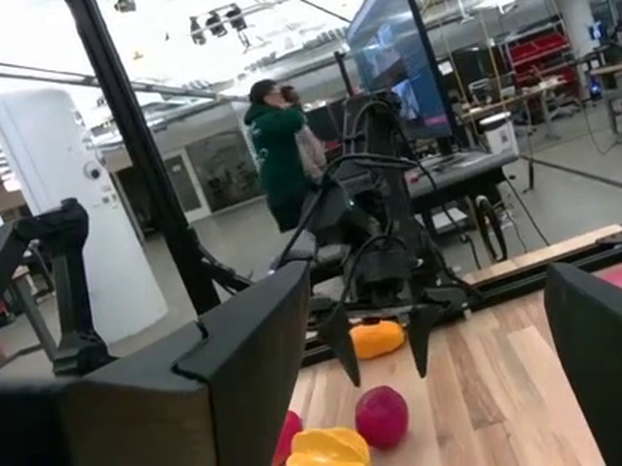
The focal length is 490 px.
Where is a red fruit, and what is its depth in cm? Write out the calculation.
Pixel: (379, 406)
Edges: (355, 418), (408, 418)
Span in pixels = 408 - 355 = 53 px
True span ~ 6.2 cm
Depth = focal length * true span / span in pixels = 490 * 6.2 / 53 = 57.3 cm
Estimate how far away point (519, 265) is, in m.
0.95
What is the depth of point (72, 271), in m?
0.86
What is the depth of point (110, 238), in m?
4.09
